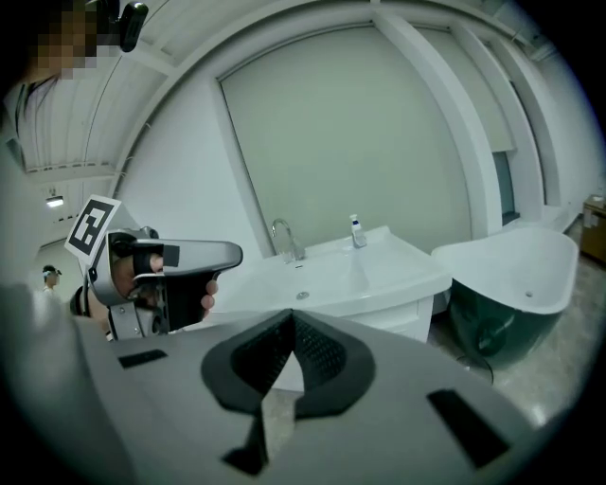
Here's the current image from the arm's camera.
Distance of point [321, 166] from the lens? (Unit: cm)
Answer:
81.2 cm.
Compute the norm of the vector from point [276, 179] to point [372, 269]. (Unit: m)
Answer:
0.788 m.
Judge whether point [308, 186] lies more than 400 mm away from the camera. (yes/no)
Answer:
Yes.
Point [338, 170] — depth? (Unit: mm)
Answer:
795 mm.
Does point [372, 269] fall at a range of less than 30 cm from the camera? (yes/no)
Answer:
No.
